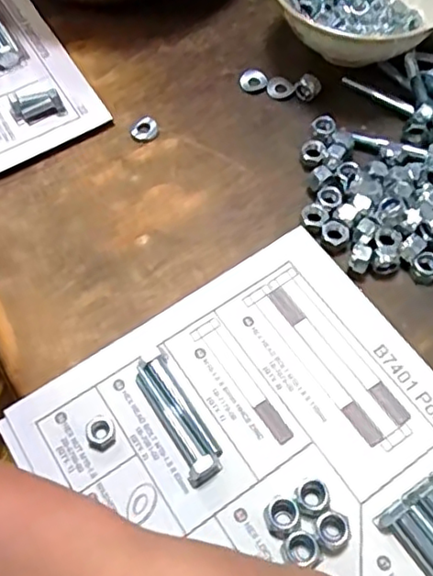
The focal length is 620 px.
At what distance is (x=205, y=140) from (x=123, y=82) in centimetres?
9.3

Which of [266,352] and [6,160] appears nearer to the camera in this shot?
[266,352]

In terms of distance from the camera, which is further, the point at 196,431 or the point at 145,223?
the point at 145,223

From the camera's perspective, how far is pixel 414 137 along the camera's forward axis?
46.6cm

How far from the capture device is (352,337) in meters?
0.391

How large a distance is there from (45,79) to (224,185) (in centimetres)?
18.1

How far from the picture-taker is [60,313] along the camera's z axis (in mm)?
410

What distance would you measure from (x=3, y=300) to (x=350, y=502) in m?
0.247

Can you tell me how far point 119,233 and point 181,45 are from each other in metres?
0.200

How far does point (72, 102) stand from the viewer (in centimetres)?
48.9

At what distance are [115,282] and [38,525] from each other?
0.225 m

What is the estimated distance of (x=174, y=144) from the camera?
1.567ft

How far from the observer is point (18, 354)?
39.5cm

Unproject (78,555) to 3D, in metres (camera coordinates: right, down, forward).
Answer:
(-0.044, 0.085, 0.203)

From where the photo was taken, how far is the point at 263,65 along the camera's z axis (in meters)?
0.526

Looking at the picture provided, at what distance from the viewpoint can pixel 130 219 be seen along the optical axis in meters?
0.445

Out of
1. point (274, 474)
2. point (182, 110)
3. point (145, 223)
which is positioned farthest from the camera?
point (182, 110)

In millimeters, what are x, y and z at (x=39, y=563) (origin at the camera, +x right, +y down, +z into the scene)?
(-57, 88, 204)

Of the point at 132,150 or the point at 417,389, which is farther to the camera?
the point at 132,150

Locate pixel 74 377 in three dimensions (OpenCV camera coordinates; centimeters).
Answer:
(-8.6, 5.4, 38.0)

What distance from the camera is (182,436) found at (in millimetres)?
359

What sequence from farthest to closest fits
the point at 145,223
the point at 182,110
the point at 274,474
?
the point at 182,110
the point at 145,223
the point at 274,474

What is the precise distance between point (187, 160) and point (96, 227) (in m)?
0.088
